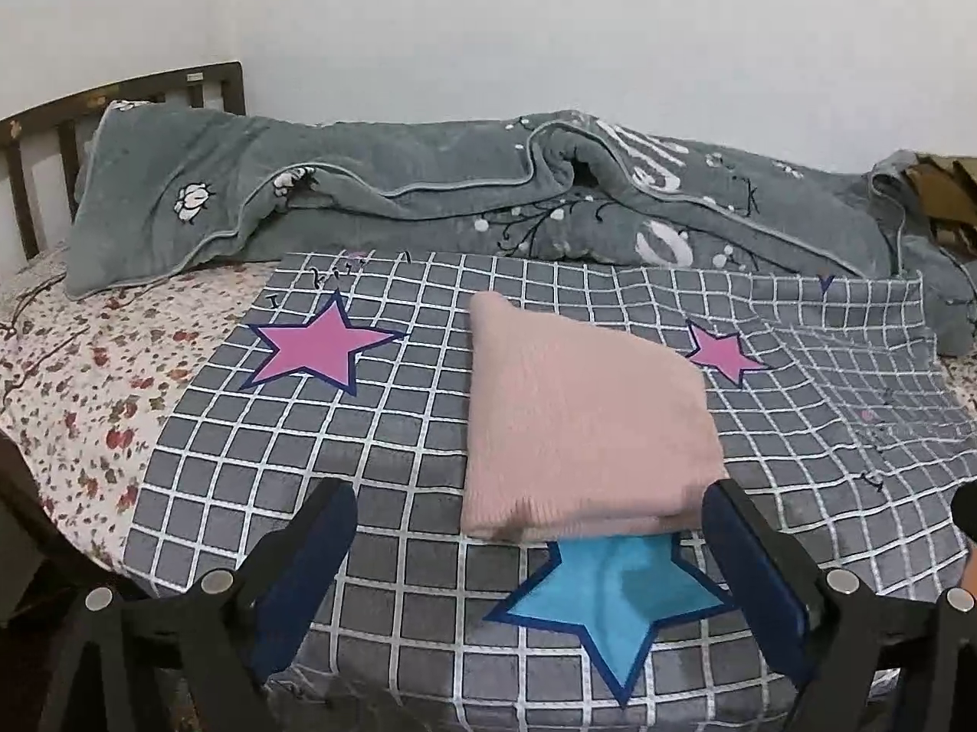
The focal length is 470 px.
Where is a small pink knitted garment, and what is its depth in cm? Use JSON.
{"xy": [589, 426], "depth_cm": 34.2}
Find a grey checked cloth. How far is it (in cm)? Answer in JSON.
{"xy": [853, 426], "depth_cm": 42.3}
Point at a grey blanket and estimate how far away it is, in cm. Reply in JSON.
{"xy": [181, 187], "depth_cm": 58.1}
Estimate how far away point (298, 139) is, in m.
0.687
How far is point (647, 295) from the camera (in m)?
0.615
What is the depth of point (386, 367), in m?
0.455
